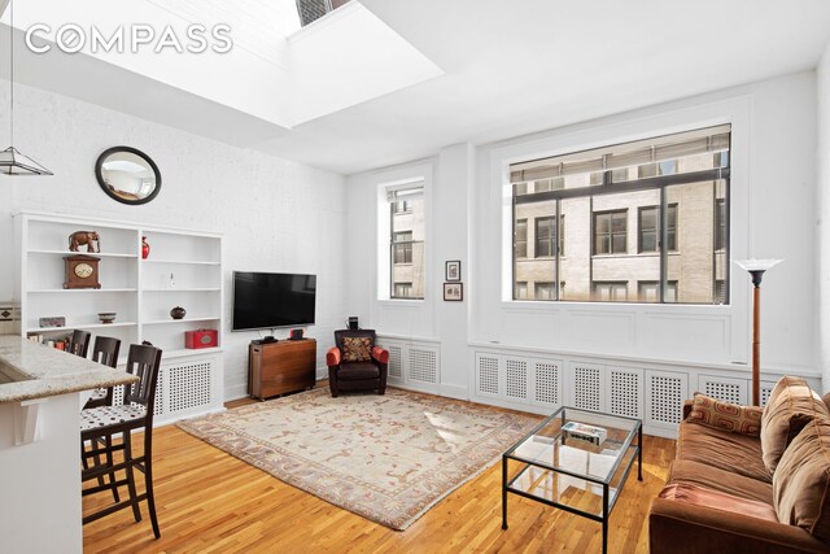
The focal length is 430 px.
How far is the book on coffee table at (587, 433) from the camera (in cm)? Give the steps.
Edge pixels: (562, 426), (606, 438)
True size ≈ 31.0 cm
Apparent size = √((606 − 562)² + (438 − 426)²) = 46 px
Depth = focal length × true size / apparent size = 430 × 31.0 / 46 = 289.8 cm
